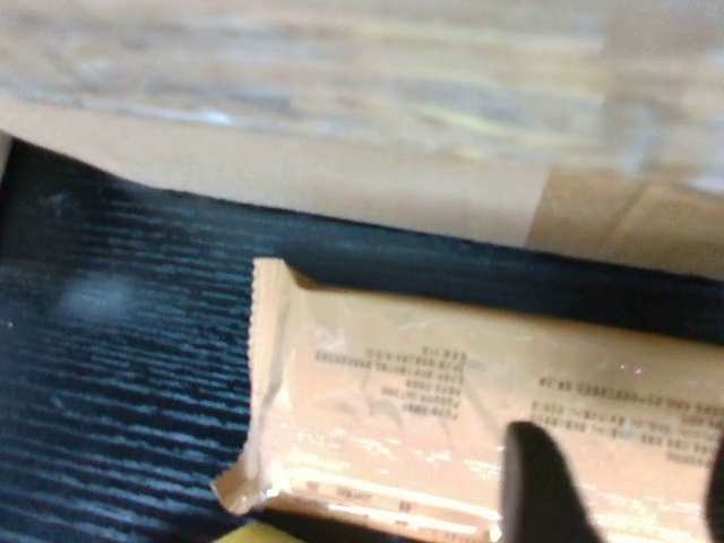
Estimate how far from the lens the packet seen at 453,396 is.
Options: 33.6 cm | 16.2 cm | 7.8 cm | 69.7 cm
16.2 cm
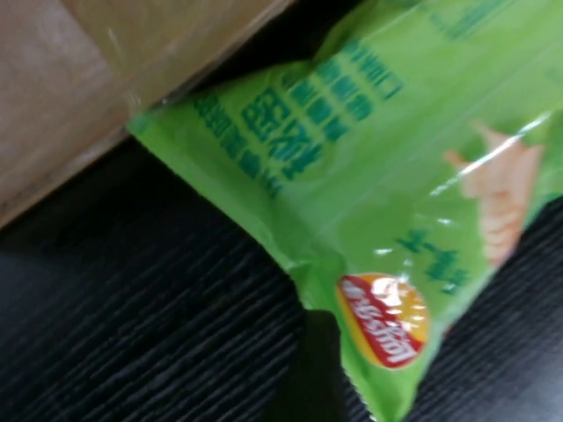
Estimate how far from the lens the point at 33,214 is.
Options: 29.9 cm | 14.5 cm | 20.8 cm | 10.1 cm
20.8 cm
